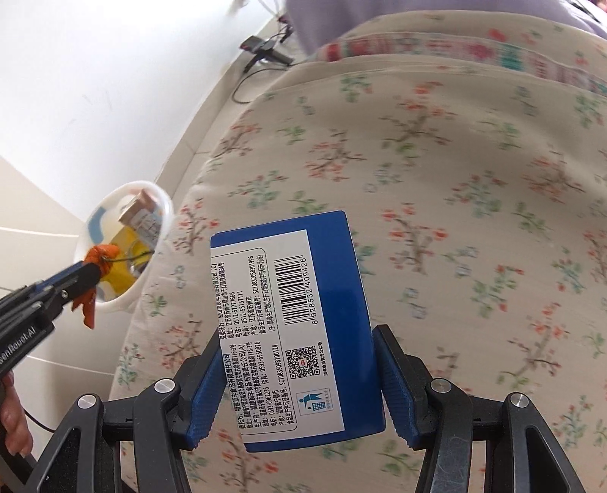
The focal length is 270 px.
width of the blue box (m)? Round it. Number only.
0.06

depth check: the peel vs the blue box, which is farther
peel

